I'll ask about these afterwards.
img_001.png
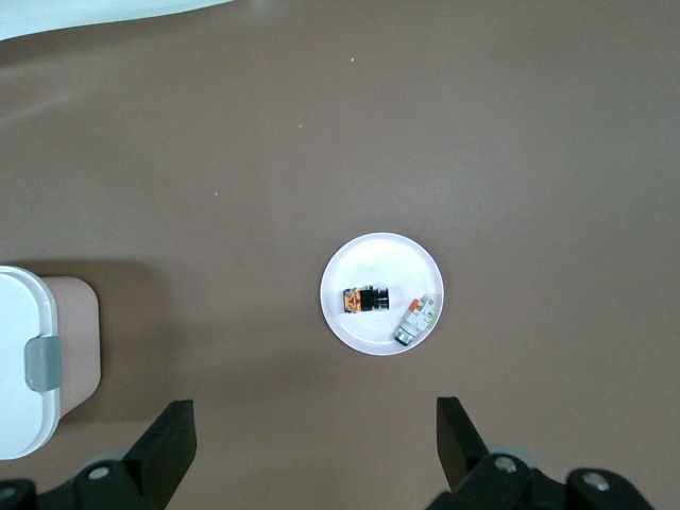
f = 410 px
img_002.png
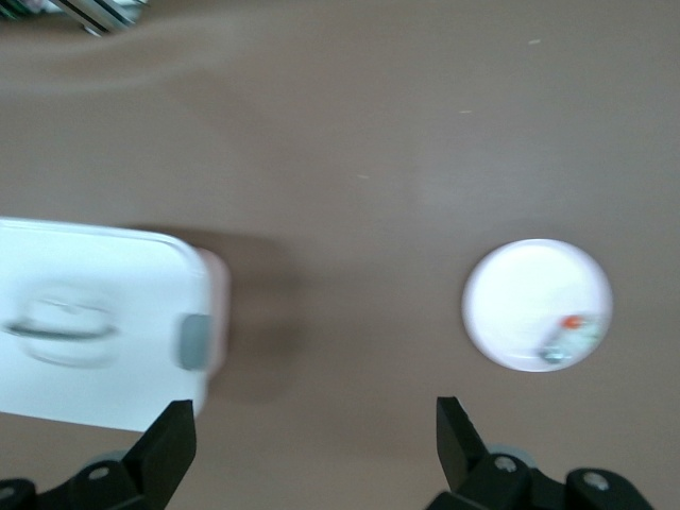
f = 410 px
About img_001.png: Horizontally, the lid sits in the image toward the left.
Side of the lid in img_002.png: left.
